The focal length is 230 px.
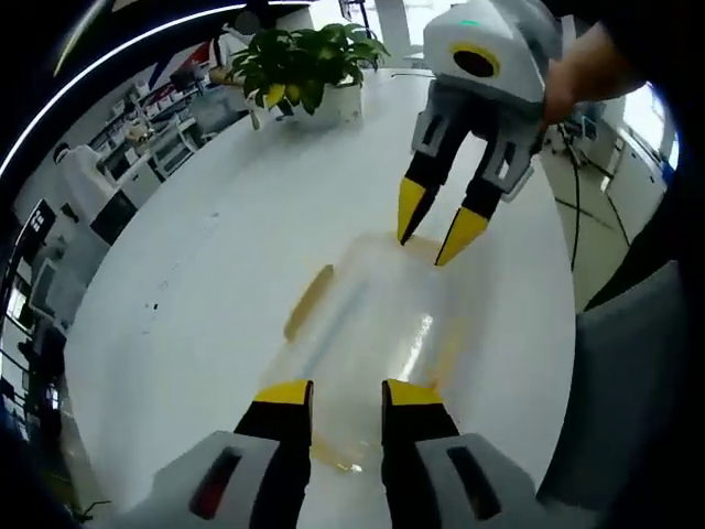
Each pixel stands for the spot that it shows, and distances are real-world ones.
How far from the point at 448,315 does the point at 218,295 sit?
0.945 feet

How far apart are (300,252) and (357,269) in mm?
82

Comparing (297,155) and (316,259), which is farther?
(297,155)

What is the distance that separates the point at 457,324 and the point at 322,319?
0.460ft

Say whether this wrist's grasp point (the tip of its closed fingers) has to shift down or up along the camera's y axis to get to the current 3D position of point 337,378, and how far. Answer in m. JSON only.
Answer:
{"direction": "down", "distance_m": 0.050}

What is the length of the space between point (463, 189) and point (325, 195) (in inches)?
8.68

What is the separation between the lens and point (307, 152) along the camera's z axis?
0.462 metres

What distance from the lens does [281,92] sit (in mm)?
368

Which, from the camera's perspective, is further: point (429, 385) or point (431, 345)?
point (431, 345)

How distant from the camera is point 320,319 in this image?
0.242m

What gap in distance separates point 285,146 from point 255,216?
0.878 feet

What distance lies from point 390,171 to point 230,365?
37.3 cm

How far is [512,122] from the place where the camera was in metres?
0.101

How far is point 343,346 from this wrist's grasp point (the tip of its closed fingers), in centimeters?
10.0

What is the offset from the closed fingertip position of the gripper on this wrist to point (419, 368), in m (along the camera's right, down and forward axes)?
(0.067, 0.039, 0.072)

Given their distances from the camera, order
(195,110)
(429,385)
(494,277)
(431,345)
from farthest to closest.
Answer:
(195,110), (494,277), (431,345), (429,385)

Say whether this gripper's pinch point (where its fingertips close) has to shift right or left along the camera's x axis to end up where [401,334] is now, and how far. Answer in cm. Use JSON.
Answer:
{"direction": "right", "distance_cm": 5.3}

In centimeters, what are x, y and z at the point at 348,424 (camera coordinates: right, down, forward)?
(-0.1, 13.7, 17.8)

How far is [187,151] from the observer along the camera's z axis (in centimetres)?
211.2

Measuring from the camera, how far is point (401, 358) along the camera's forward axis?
20.5 centimetres

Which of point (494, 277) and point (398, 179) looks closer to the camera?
point (494, 277)

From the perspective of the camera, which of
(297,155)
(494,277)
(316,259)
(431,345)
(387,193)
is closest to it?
(431,345)

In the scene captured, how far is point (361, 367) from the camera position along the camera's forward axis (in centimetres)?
20.7

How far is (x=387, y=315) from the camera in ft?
0.759

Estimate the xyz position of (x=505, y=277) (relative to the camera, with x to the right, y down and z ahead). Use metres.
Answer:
(0.181, 0.006, 0.228)

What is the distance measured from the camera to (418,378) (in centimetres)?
19.1

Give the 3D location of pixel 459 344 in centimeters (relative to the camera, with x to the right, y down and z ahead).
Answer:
(10.7, 7.0, 20.1)
